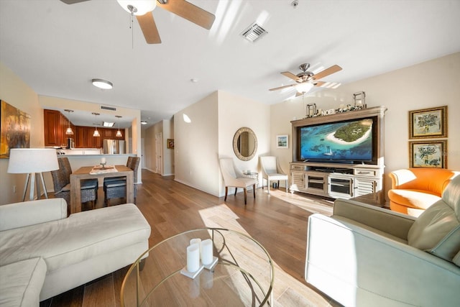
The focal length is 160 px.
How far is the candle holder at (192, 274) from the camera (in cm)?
101.9
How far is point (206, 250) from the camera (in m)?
1.093
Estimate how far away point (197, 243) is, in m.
1.113
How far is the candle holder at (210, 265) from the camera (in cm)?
110.4
